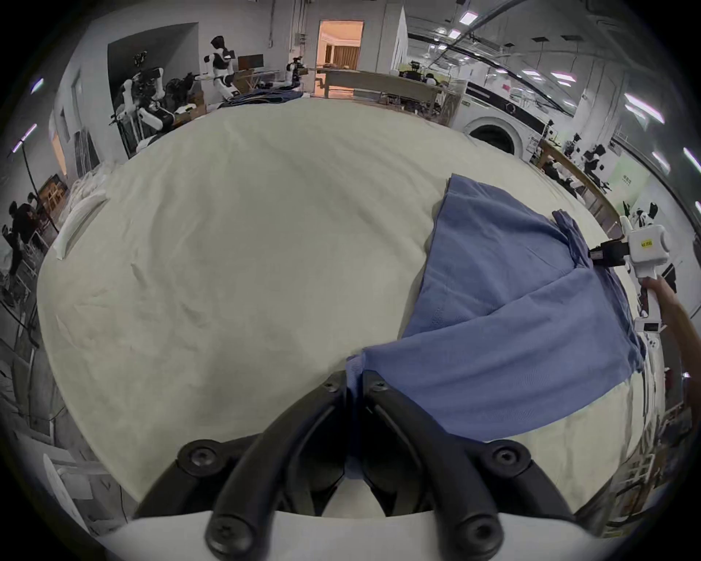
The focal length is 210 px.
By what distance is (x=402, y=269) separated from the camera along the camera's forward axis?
0.161m

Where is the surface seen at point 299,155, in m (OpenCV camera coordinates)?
(-0.073, -0.178, 0.254)

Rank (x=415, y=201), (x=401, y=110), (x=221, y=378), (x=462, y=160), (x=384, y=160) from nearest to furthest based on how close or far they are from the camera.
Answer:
(x=221, y=378) < (x=415, y=201) < (x=384, y=160) < (x=462, y=160) < (x=401, y=110)

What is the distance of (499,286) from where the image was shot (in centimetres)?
16.1

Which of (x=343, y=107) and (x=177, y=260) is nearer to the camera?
(x=177, y=260)

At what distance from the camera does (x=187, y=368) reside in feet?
0.332

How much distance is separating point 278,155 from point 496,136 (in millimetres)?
1379

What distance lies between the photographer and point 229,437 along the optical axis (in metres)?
0.086

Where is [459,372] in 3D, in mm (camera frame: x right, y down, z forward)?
(83, 70, 136)

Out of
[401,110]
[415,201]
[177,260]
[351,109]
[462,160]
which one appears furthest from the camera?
[401,110]

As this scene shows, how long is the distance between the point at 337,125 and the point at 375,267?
0.387m

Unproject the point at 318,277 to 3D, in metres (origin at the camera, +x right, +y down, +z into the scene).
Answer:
(-0.023, -0.003, 0.148)

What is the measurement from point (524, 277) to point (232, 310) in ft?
0.898

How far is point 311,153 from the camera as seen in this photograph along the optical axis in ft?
0.854

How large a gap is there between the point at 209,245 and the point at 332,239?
0.359 ft

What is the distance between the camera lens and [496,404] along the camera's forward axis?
12.4cm

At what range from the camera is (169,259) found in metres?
0.141

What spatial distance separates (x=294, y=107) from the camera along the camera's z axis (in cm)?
47.5

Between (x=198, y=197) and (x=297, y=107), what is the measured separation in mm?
523

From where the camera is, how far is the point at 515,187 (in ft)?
1.117

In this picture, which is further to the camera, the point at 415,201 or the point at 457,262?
the point at 415,201

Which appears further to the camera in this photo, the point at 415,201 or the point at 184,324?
the point at 415,201

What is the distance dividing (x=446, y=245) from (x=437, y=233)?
16 millimetres
